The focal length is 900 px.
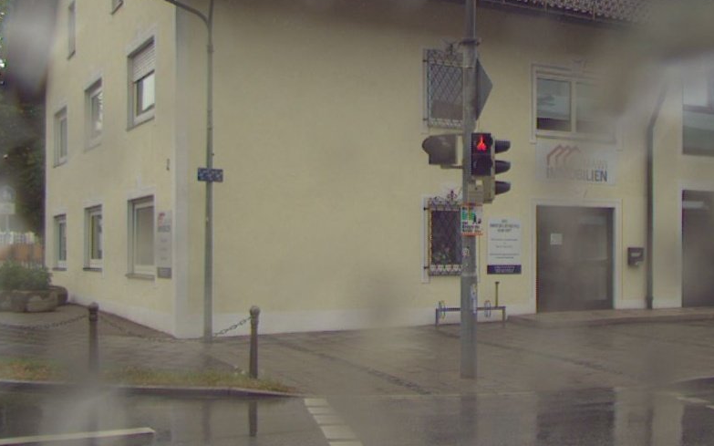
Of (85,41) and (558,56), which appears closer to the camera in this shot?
(558,56)

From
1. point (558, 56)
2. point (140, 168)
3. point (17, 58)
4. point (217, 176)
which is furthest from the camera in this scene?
point (17, 58)

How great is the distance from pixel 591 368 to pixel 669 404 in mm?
9093

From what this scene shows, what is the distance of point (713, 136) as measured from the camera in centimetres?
2126

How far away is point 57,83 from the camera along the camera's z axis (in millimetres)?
24002

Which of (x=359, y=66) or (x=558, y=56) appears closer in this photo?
(x=359, y=66)

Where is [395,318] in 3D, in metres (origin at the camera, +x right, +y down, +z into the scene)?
(0.72, 1.71, 16.65)

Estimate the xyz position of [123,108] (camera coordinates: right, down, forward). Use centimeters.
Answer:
(-457, -215, 1773)

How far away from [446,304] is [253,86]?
17.8ft

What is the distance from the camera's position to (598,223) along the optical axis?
19.6m

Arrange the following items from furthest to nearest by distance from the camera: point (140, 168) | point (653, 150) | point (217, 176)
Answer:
point (653, 150) > point (140, 168) > point (217, 176)

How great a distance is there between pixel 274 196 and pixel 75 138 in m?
8.33

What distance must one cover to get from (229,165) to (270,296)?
7.53 feet

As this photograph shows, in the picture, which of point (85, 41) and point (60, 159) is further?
point (60, 159)

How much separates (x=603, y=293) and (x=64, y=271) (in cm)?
1330

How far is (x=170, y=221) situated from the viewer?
14.8 meters

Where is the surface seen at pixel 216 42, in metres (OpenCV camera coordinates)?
(-2.37, -2.91, 15.21)

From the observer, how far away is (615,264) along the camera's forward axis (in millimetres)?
19374

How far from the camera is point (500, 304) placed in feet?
58.5

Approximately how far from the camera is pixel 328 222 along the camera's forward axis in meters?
16.2

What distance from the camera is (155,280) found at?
51.2 ft

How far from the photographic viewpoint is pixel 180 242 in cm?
1488

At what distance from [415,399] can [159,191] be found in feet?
19.5
